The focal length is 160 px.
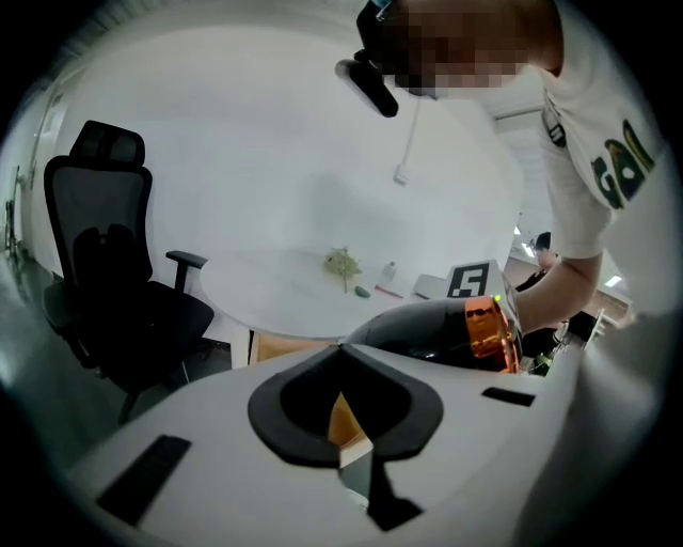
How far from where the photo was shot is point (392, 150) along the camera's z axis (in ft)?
2.342

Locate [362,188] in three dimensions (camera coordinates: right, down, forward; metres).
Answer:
(0.114, -0.415, 0.752)

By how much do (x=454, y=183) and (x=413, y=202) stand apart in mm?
391

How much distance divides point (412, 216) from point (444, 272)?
0.535 m

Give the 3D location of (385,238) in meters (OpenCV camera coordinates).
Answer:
(0.258, -0.181, 0.869)

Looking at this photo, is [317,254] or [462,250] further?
[462,250]

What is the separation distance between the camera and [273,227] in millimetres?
707

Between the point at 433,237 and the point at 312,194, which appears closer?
the point at 312,194

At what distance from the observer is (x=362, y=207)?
783mm

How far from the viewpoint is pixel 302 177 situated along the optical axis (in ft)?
2.203

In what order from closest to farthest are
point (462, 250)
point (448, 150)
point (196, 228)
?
point (196, 228)
point (448, 150)
point (462, 250)

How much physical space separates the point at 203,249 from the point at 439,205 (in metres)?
1.356

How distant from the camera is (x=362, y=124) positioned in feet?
2.082

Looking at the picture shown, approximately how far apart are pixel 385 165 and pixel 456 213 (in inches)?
24.62

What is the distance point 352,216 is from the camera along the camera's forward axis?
78.4cm

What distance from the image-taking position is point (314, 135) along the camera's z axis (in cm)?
61.2

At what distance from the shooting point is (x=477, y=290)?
0.146 m
